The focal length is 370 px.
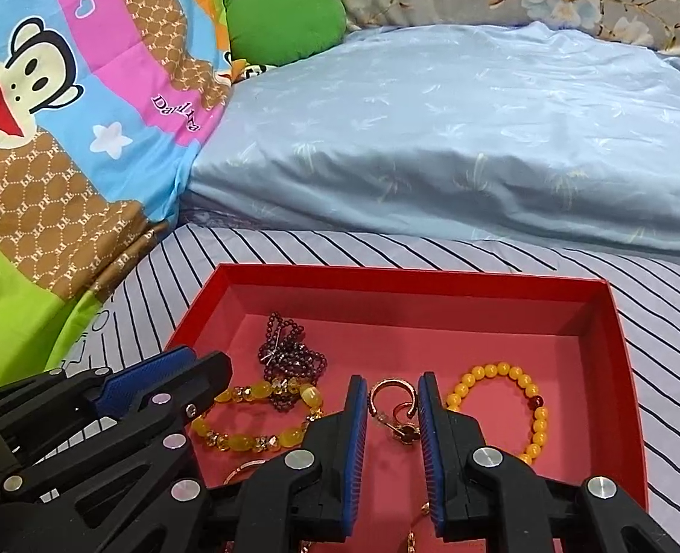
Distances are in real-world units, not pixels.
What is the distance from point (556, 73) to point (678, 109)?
0.22 meters

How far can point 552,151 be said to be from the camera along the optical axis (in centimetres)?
29.7

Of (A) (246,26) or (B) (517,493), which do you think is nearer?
(B) (517,493)

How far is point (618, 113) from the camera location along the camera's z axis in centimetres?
35.2

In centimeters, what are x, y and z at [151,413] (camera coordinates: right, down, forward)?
(-5.8, 3.9, 9.7)

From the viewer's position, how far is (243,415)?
0.681 ft

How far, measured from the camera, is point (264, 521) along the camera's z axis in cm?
5.4

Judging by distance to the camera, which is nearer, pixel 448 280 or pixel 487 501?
pixel 487 501

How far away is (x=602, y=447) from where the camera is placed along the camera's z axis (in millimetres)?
131

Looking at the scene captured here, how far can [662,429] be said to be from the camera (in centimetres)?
13.2

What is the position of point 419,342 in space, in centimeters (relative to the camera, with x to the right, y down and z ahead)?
(4.7, 3.9, 21.7)

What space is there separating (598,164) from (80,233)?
22.10 inches

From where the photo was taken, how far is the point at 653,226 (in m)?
0.26

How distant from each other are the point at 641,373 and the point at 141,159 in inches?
22.52

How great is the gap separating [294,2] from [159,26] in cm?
45.9

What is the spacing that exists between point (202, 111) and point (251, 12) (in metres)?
0.49

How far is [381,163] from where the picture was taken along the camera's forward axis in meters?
0.35

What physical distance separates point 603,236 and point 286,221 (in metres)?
0.34

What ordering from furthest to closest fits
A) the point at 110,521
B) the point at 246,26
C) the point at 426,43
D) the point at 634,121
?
the point at 246,26
the point at 426,43
the point at 634,121
the point at 110,521

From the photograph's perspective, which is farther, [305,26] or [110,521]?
[305,26]

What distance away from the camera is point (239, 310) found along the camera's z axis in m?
0.26

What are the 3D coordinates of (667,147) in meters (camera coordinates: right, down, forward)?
(0.361, -0.157, 0.283)

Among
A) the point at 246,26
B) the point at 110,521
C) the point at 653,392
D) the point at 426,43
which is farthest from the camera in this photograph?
the point at 246,26
